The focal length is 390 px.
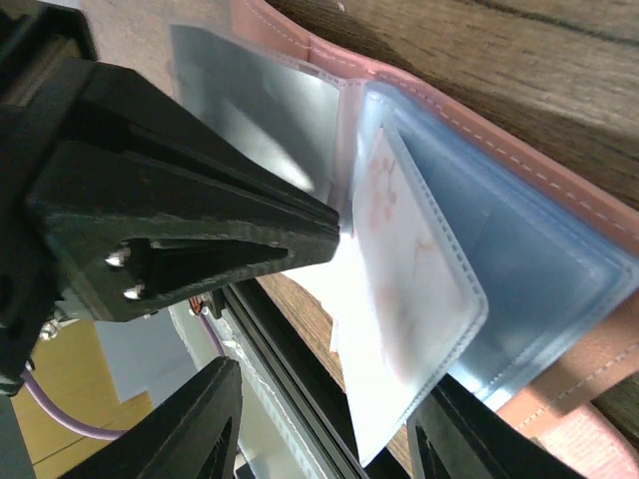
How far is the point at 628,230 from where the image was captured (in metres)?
0.065

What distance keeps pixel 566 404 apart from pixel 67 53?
16.2cm

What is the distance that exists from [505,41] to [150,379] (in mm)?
3840

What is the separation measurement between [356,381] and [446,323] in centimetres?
6.2

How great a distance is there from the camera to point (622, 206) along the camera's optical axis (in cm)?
6.5

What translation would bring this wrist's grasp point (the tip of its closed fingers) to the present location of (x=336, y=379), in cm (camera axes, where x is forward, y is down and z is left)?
(10.8, 3.9, -0.9)

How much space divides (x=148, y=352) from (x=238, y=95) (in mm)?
3760

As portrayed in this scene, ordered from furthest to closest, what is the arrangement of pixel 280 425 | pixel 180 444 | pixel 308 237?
pixel 280 425 → pixel 308 237 → pixel 180 444

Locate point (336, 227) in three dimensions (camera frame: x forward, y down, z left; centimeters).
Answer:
(12.1, -0.4, -0.6)

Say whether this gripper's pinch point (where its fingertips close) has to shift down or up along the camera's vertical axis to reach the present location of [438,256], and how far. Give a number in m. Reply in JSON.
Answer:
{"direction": "up", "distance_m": 0.031}

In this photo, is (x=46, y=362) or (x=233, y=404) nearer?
(x=233, y=404)

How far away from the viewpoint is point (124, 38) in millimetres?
325

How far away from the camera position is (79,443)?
2922 millimetres

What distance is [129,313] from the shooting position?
4.97 inches

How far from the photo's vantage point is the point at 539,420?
91 millimetres

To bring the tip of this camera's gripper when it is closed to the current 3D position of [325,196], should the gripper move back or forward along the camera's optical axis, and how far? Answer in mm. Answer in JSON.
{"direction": "forward", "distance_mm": 30}

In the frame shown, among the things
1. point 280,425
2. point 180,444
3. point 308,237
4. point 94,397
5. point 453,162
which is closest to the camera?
point 180,444

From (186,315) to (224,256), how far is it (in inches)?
22.30

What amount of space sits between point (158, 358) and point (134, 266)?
12.207 ft

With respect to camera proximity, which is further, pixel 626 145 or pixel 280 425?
pixel 280 425

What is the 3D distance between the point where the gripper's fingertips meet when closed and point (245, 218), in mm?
46

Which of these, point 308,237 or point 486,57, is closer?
point 486,57

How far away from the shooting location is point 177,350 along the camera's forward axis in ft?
11.259

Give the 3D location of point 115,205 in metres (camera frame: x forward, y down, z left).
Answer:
(0.087, -0.008, 0.045)

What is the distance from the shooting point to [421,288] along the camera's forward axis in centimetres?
7.5

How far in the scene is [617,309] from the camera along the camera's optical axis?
0.231ft

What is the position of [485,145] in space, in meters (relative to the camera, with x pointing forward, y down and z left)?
(0.080, -0.019, -0.035)
